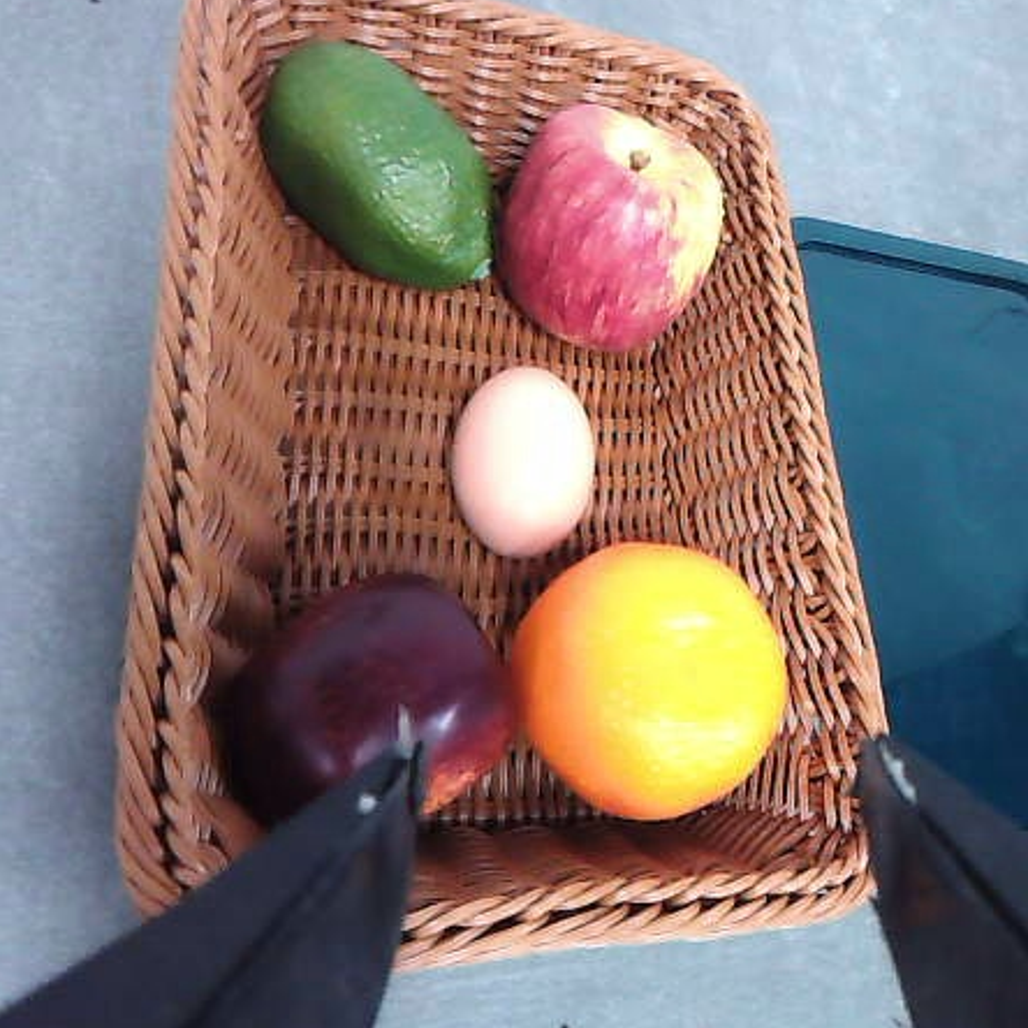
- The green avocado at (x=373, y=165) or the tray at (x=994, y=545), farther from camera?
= tray
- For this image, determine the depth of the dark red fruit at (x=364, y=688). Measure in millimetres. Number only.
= 242
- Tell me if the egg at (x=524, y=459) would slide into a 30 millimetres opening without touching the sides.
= no
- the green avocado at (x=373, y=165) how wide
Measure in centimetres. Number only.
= 5.5
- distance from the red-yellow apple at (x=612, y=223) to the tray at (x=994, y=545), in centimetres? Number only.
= 21.5
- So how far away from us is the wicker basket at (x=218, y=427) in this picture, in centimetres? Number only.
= 27.2
